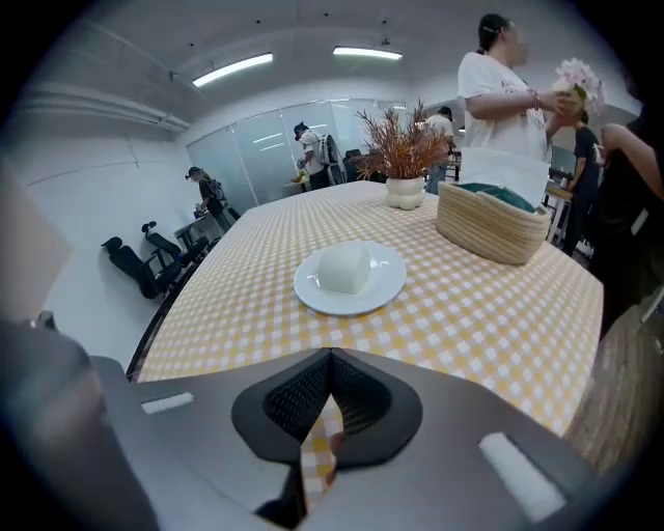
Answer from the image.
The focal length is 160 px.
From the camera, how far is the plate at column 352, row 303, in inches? 7.0 in
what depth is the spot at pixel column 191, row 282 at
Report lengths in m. 0.295 m
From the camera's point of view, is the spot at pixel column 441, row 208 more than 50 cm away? nope
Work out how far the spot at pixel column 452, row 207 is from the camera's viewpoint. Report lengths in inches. 8.6 in
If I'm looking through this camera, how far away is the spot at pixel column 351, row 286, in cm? 18.8 cm
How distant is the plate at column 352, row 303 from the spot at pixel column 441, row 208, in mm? 247 mm
